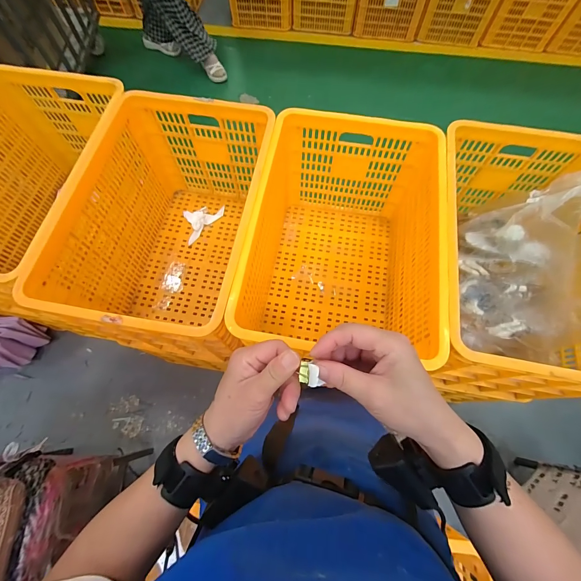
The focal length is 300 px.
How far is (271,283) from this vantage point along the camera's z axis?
988 mm

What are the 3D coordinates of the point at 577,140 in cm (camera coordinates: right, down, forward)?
(69.8, -36.6, 73.4)

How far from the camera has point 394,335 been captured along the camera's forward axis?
23.1 cm

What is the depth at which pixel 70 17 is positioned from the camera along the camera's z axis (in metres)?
1.59

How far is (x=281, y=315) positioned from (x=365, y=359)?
694 mm

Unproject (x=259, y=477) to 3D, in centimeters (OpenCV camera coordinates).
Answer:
(-3.0, 18.1, 29.1)

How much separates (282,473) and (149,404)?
1.09m

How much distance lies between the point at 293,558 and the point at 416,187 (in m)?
0.89

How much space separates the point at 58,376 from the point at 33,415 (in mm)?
161

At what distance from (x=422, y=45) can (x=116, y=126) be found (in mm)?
2186

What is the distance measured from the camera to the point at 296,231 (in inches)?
41.78

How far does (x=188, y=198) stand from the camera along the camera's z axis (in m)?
1.12

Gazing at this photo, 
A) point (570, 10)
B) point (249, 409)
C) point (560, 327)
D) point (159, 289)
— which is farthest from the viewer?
point (570, 10)

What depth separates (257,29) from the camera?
2.10 meters

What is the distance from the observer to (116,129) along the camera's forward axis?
0.79 m

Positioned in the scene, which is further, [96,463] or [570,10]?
[570,10]

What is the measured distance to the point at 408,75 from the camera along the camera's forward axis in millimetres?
1937

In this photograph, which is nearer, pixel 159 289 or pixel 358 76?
pixel 159 289

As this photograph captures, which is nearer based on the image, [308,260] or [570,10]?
[308,260]

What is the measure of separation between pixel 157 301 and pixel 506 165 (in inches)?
43.70

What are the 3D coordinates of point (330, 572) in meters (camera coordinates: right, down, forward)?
(0.024, 0.171, 0.183)

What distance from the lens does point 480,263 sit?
793mm

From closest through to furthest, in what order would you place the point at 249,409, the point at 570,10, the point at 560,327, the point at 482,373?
the point at 249,409
the point at 482,373
the point at 560,327
the point at 570,10
